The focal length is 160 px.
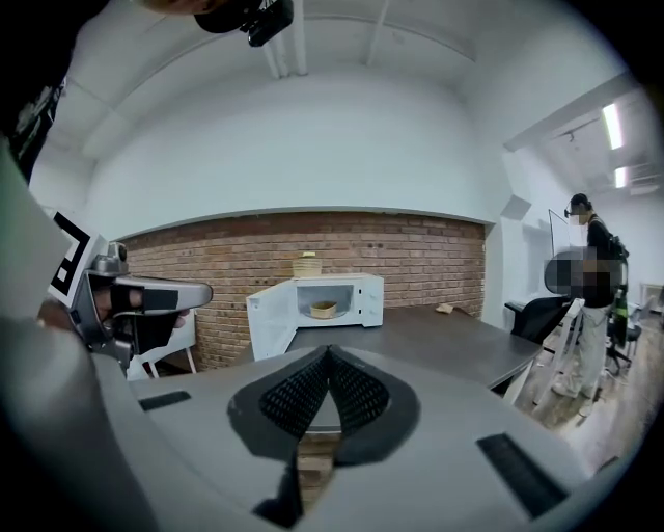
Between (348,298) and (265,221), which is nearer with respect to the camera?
(348,298)

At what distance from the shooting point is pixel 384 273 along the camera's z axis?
1.040 metres

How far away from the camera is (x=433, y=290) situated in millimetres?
1059

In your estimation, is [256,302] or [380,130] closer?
[256,302]

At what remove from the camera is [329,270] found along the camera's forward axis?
1024 millimetres

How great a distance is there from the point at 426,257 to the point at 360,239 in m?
0.523

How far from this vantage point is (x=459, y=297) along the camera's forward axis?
1.072m

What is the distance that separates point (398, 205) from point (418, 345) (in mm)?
791

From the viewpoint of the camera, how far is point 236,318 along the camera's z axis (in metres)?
1.002

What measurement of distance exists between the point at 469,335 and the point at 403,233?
0.752 m

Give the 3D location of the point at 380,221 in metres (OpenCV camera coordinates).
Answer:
(0.336, -0.311, 1.032)

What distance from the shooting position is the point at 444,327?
0.646 metres

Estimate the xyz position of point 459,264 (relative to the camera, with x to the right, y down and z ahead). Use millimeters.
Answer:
(1035, -20, 1067)

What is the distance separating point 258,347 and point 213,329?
99.8cm

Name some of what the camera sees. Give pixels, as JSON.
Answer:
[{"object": "container", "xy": [323, 310]}]

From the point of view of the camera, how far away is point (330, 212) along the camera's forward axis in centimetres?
101.6

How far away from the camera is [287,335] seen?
57.7cm
